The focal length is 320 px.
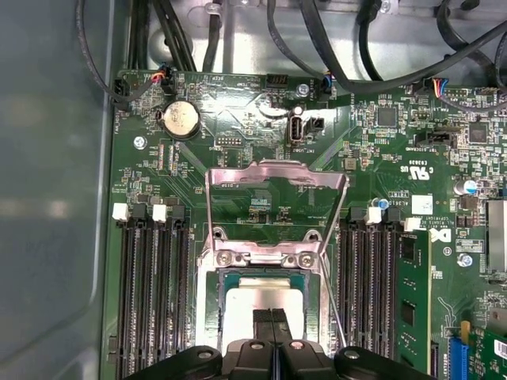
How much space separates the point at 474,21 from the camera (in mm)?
211

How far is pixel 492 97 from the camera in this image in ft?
0.638

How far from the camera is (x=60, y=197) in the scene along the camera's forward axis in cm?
13.4

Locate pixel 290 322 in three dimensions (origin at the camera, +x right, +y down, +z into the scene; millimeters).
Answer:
(21, 70, 170)

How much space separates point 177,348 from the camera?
0.174 metres

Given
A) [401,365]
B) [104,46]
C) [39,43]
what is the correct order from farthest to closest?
1. [104,46]
2. [39,43]
3. [401,365]

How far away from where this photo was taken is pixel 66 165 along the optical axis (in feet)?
0.452

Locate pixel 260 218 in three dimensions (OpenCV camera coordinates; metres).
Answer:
(0.005, 0.014, 0.183)

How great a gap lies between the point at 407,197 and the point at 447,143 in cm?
4.2

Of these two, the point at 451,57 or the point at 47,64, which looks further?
the point at 451,57

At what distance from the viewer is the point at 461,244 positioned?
0.188m

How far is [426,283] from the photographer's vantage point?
0.154m

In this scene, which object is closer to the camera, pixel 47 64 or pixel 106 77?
pixel 47 64

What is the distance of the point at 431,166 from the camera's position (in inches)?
7.47

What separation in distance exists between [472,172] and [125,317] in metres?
0.222

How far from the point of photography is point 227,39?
7.95 inches

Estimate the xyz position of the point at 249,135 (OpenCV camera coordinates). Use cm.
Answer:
(-0.1, -3.4, 18.5)

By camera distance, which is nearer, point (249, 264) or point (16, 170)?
point (16, 170)

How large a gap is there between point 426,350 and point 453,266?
0.198ft

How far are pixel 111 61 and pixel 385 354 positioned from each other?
230 millimetres

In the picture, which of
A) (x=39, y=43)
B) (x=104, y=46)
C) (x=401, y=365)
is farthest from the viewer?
(x=104, y=46)

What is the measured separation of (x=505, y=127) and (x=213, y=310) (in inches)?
8.25

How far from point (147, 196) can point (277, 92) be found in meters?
0.097
